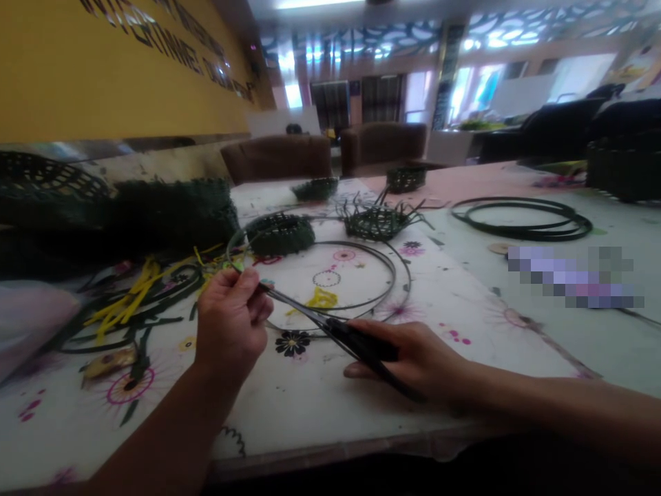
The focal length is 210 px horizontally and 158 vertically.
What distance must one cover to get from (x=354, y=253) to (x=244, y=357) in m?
0.35

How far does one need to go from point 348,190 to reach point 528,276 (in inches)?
29.84

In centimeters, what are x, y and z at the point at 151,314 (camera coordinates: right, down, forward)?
(-33.2, 16.2, 39.2)

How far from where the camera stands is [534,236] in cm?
49.5

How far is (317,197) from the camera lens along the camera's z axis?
0.88 metres

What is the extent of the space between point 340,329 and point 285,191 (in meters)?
0.97

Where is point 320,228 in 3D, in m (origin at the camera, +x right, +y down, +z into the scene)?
(-0.031, -0.075, 0.646)

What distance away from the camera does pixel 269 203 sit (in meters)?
0.90

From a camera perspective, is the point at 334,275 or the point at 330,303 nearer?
the point at 330,303

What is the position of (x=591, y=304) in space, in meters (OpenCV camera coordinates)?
(0.426, 0.122, 0.345)

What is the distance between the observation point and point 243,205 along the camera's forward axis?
92.3 cm

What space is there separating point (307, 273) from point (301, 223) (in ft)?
0.54

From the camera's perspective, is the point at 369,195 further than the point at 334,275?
Yes

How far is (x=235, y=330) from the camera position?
188 mm

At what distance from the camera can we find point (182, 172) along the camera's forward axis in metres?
1.21

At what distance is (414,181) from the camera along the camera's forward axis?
0.85 metres

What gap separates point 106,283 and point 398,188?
3.176 feet

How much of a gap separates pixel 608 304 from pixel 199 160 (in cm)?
186.6

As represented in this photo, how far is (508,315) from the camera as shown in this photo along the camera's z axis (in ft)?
1.02

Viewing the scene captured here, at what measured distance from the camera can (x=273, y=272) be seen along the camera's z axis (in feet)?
1.55
